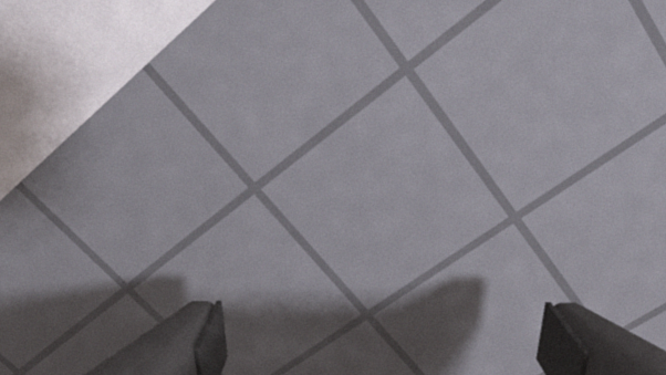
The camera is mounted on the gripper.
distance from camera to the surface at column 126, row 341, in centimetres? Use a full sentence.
The z-distance from the camera to the surface at column 126, row 341 is 15.5 cm.
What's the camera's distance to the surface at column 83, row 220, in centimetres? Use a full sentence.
The camera is separated from the surface at column 83, row 220 by 14.1 cm.
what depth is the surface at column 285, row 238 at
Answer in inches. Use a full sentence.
The surface at column 285, row 238 is at a depth of 5.6 in.
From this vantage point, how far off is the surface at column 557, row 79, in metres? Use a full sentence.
The depth of the surface at column 557, row 79 is 0.125 m.
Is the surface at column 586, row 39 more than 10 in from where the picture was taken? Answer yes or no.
No
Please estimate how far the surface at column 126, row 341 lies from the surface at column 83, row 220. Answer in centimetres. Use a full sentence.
The vector from the surface at column 126, row 341 to the surface at column 83, row 220 has a length of 4.6 cm.
